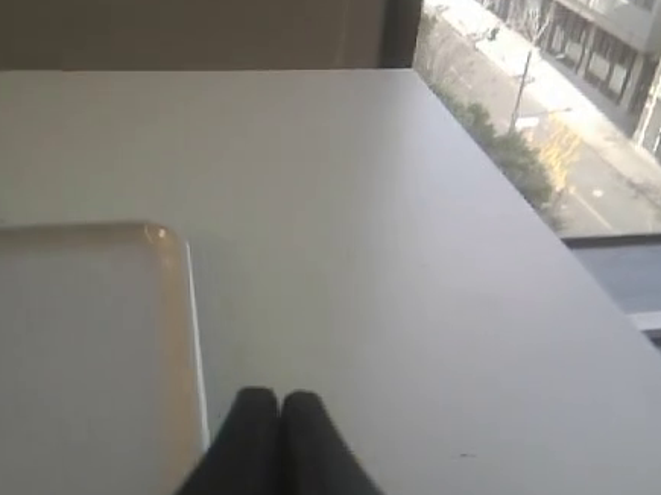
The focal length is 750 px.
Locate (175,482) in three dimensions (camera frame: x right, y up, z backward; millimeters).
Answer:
(-67, -101, -322)

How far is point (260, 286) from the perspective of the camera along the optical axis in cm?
44.8

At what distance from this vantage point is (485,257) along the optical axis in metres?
0.49

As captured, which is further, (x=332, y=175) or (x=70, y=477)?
(x=332, y=175)

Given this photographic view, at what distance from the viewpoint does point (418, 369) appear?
1.300 feet

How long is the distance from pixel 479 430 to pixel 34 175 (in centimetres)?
37.0

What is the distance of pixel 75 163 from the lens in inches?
22.23

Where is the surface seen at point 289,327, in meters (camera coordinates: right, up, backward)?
(-0.023, -0.045, -0.417)

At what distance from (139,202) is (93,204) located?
0.103 ft

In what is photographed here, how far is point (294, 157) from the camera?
1.965ft

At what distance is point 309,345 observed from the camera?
0.41 metres

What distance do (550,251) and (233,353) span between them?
23.3 centimetres

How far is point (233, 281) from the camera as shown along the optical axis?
45.0 cm

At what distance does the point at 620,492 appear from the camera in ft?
1.11

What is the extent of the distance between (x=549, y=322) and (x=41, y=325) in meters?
0.28

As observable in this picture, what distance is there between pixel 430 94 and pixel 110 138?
314mm

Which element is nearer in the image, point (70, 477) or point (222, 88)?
point (70, 477)

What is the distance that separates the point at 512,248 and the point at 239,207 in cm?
18.8

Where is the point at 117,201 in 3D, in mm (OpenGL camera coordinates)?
(-150, 33, -521)

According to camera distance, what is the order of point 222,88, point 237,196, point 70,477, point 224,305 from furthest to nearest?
point 222,88, point 237,196, point 224,305, point 70,477

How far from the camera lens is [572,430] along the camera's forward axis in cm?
36.8

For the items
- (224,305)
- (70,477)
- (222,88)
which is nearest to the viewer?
(70,477)

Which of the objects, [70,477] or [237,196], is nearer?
[70,477]
